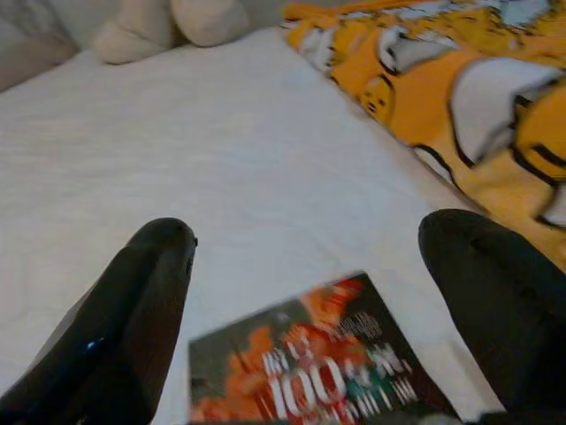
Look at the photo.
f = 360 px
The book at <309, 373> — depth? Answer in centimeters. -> 21.1 centimeters
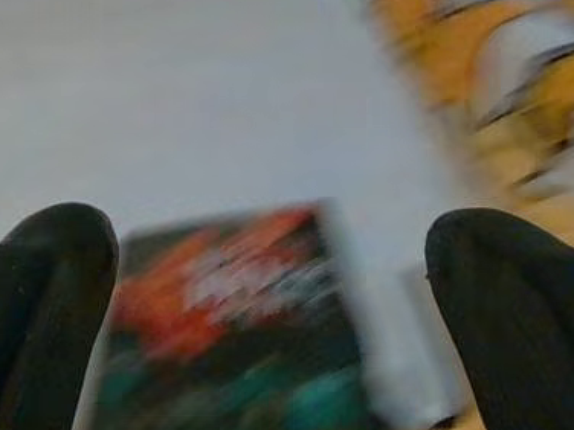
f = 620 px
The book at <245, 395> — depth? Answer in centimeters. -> 29.0 centimeters
